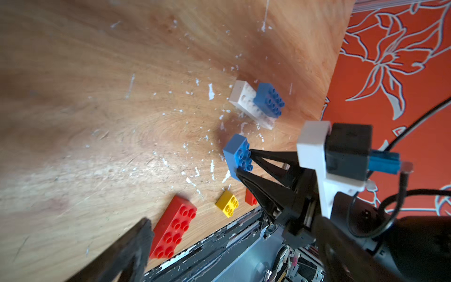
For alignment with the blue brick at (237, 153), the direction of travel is right.
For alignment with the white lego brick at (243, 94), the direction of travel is right.
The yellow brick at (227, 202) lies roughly 7 inches from the fingertips.
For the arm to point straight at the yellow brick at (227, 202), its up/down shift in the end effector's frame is 5 inches down.
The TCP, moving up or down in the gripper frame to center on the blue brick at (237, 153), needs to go 1 inch down.
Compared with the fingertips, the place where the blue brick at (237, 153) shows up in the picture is higher.
